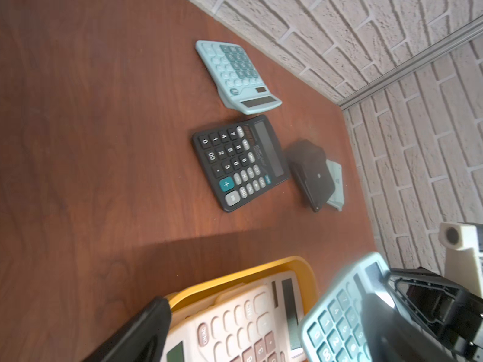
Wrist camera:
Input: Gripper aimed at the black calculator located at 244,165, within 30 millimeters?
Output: no
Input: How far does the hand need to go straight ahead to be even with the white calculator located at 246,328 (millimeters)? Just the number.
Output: 63
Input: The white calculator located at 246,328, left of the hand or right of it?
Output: left
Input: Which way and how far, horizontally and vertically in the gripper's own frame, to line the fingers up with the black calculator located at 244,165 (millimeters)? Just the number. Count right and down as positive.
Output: -36, 30
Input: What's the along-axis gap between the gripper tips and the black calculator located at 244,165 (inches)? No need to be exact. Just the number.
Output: 10
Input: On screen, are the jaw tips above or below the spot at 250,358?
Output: above
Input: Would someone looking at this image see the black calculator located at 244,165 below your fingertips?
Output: no
